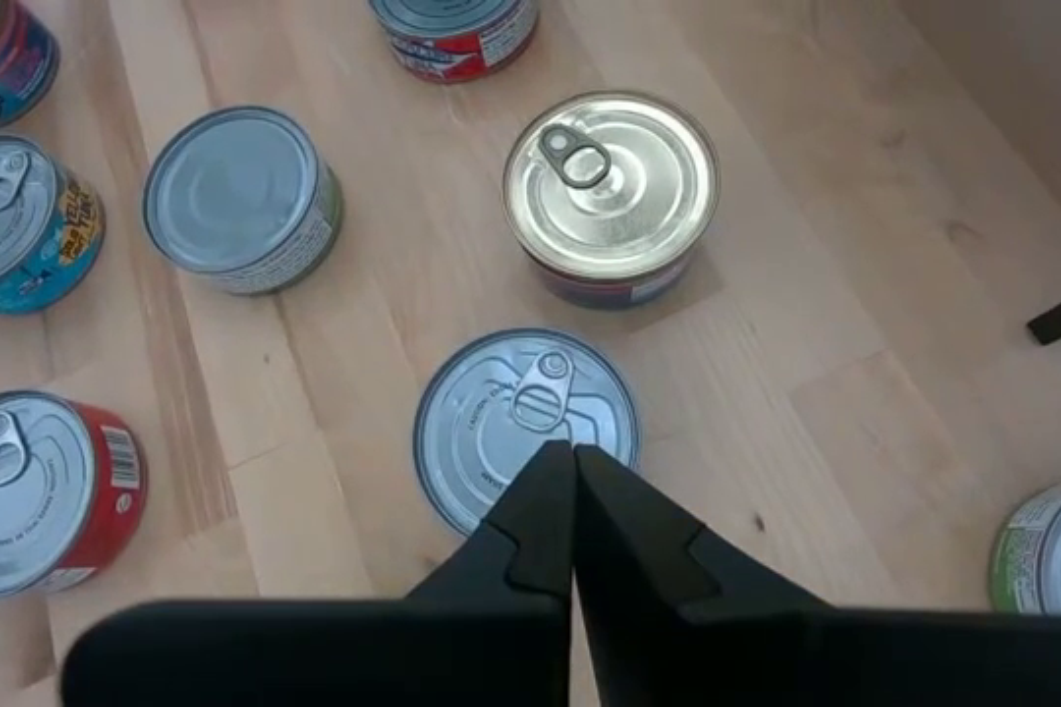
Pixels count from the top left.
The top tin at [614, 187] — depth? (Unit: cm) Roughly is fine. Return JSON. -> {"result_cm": 25}
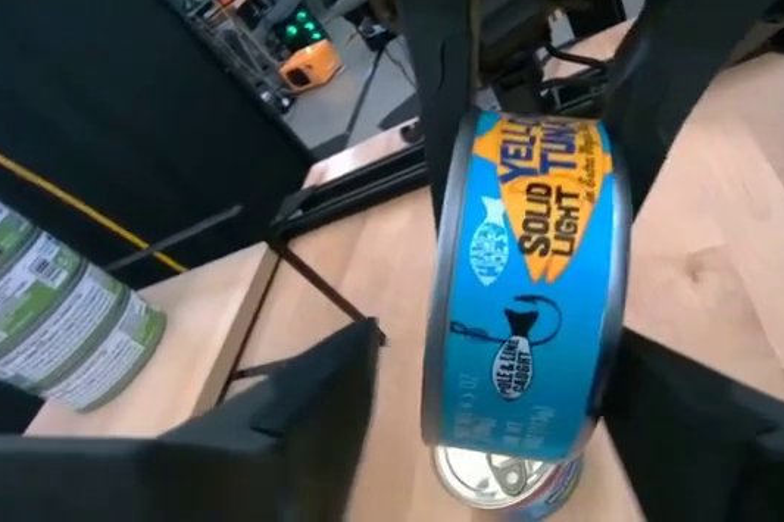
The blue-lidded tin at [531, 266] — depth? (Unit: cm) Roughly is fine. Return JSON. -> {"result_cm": 8}
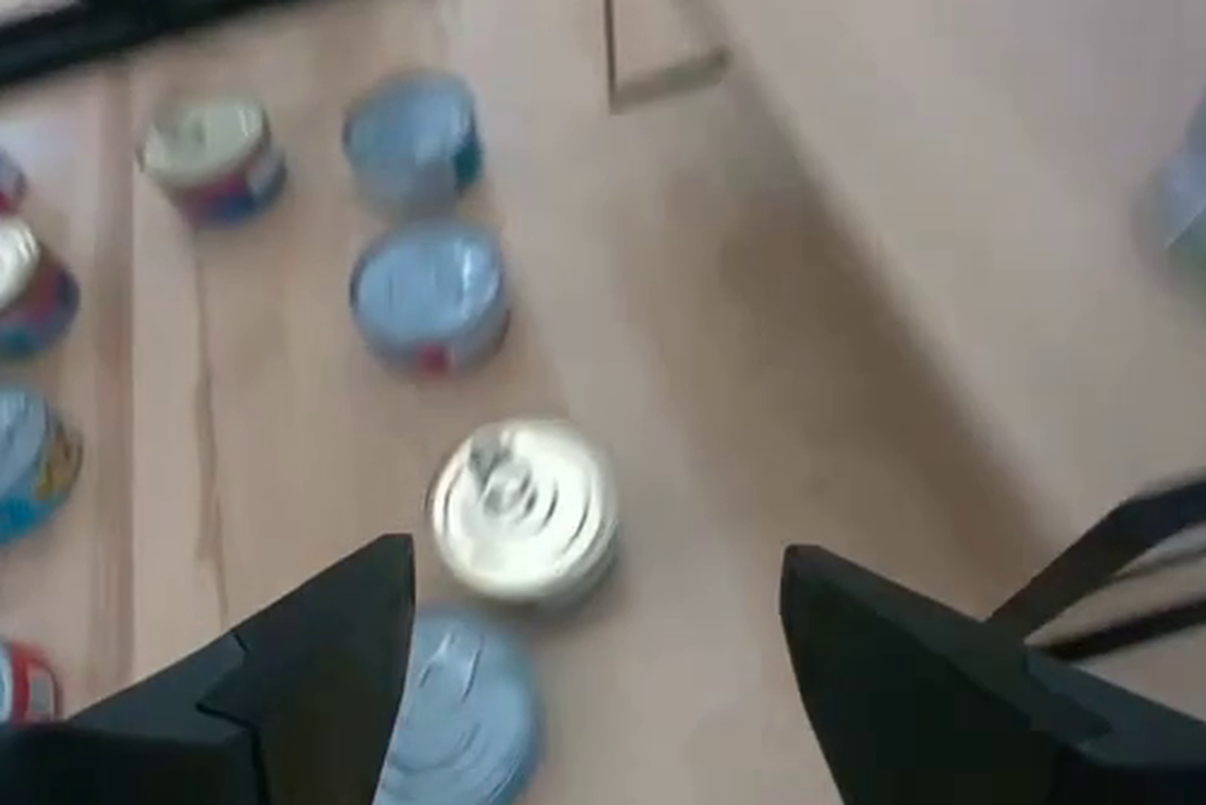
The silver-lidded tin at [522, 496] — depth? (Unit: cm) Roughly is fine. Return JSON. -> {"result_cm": 34}
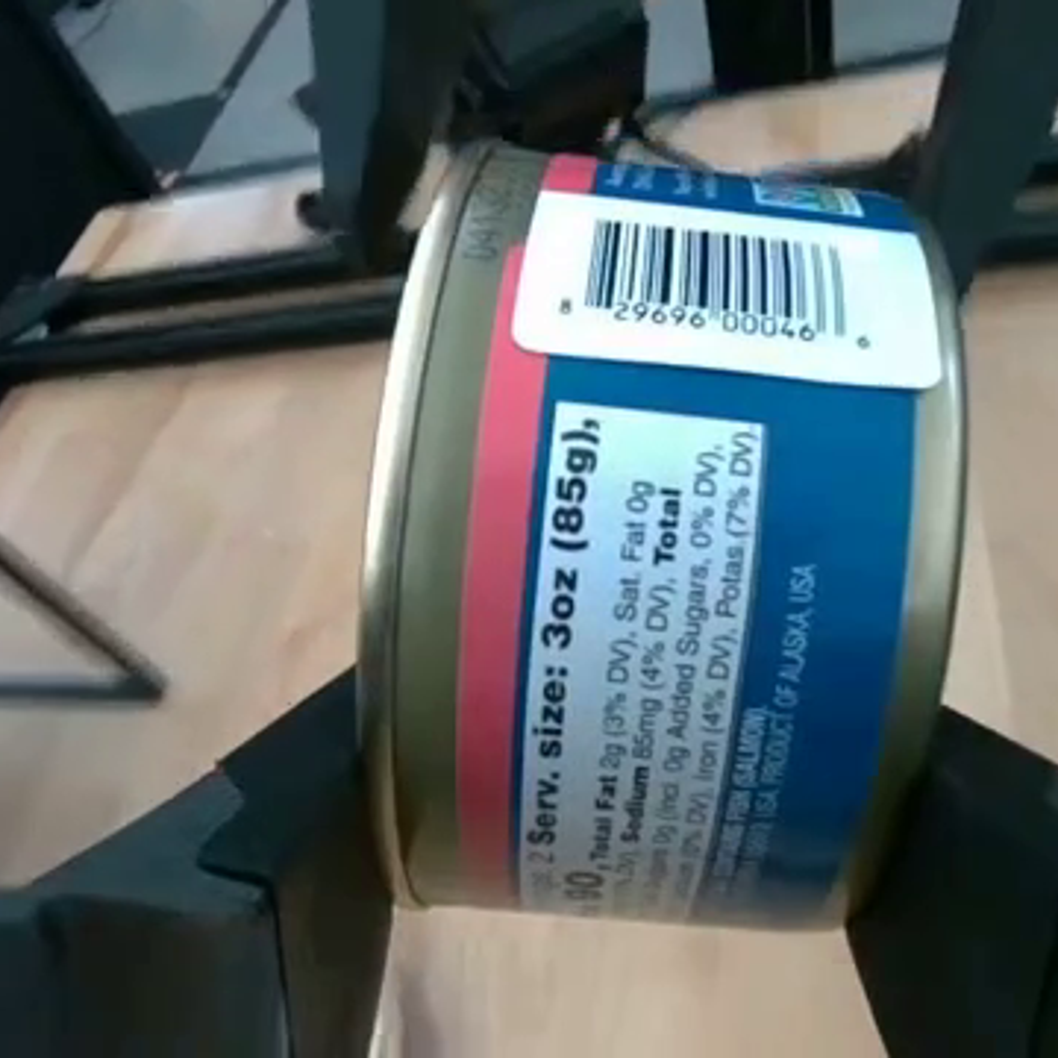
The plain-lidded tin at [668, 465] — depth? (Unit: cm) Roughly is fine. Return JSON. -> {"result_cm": 7}
